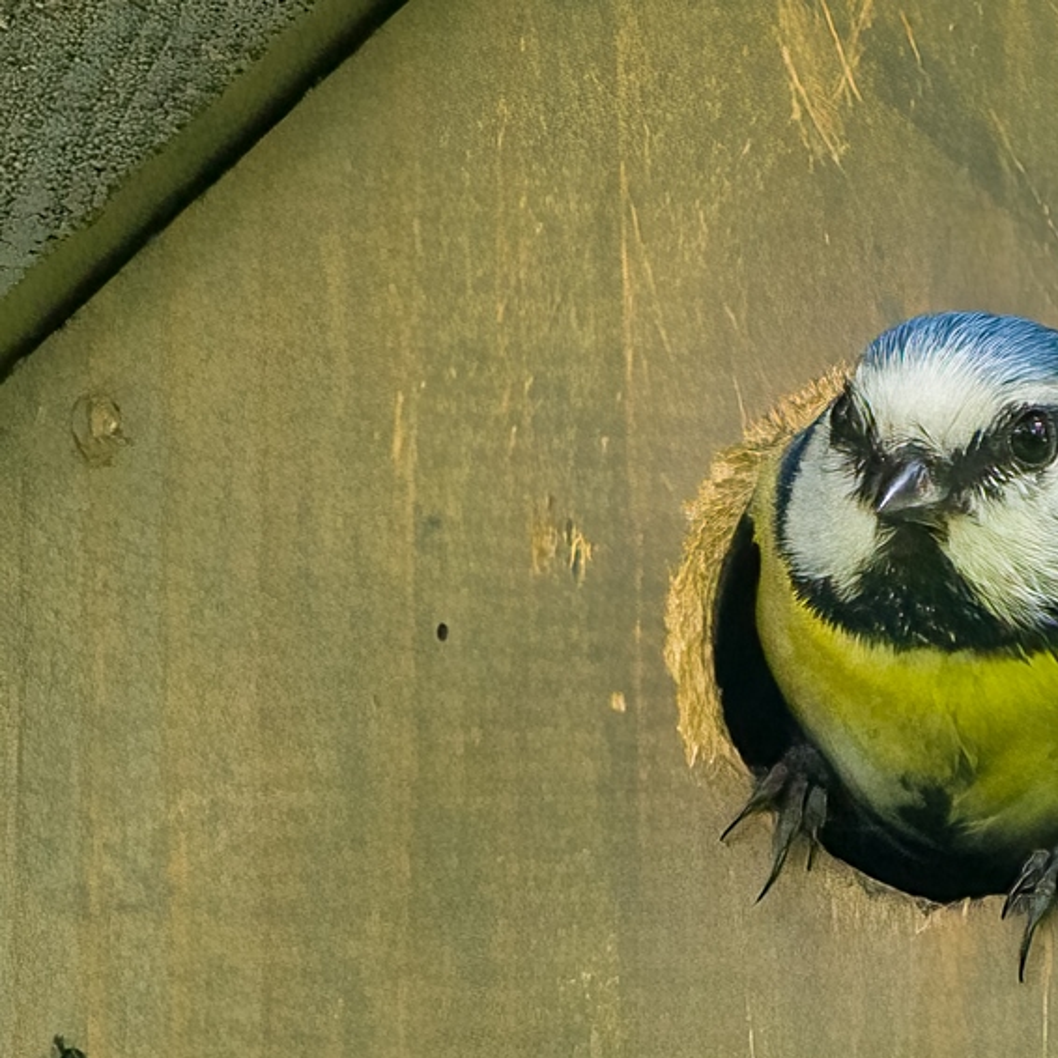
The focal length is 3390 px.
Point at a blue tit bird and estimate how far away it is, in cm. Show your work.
Location: (984, 619)
Edges: (1014, 320), (1019, 974)
Size in the image = sqrt((1019 - 1014)^2 + (974 - 320)^2) = 654 px
True size: about 3.5 cm
Depth = focal length * true size / size in the image = 3390 * 3.5 / 654 = 18.1 cm
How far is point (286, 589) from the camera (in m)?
0.173
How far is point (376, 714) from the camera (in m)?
0.172
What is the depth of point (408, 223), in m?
0.171
